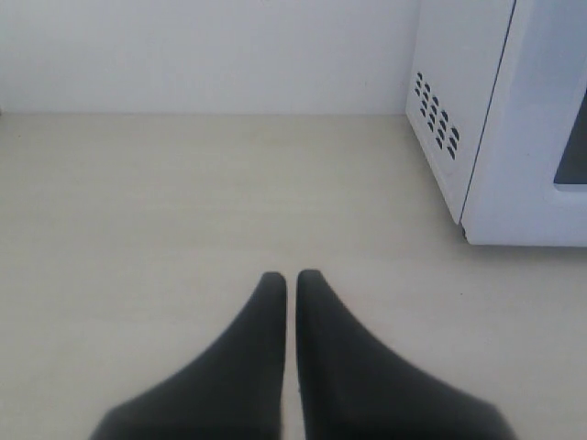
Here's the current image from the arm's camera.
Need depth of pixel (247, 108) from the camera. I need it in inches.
23.0 inches.
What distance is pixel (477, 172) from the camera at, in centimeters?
31.7 centimeters.
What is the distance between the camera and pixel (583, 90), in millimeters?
251 millimeters.
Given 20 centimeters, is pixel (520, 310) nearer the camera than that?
No.
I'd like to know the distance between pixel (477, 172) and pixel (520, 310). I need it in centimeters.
9.4 centimeters.
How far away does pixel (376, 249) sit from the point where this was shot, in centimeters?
34.4 centimeters.
